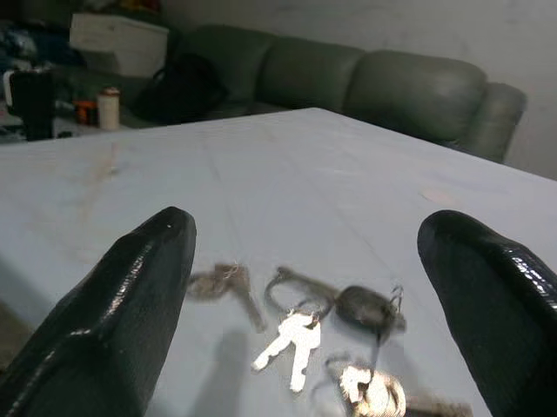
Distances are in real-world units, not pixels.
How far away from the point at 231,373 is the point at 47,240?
6.42 inches

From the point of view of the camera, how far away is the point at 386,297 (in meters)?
0.24

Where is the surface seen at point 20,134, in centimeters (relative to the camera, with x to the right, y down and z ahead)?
(-84.4, -21.4, 114.9)

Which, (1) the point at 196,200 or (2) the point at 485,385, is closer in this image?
(2) the point at 485,385

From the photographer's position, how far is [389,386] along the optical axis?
17.7 centimetres

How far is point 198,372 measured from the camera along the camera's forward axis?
170 mm

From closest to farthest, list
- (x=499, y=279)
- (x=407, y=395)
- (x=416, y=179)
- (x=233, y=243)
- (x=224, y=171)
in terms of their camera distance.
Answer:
1. (x=499, y=279)
2. (x=407, y=395)
3. (x=233, y=243)
4. (x=224, y=171)
5. (x=416, y=179)

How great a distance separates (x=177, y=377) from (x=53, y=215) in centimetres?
17.8

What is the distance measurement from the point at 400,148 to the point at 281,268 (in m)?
0.54

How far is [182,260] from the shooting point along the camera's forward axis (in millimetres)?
90

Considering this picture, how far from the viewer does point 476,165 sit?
69.5cm

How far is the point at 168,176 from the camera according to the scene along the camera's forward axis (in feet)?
1.22

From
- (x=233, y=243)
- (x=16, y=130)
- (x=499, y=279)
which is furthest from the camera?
(x=16, y=130)

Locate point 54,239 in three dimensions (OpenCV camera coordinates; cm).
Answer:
(-15.5, 2.7, 24.3)

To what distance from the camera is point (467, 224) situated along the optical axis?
0.287 ft

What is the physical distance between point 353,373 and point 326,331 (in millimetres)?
29

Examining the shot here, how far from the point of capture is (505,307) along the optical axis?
0.220 feet

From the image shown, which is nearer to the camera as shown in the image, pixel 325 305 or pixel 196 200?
pixel 325 305

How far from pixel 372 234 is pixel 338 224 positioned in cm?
3.2

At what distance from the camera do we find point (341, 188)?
0.43 meters

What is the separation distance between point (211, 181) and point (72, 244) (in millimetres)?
166

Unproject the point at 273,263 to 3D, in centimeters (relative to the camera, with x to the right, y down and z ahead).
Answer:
(-0.4, 4.7, 26.0)

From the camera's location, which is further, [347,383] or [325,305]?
[325,305]
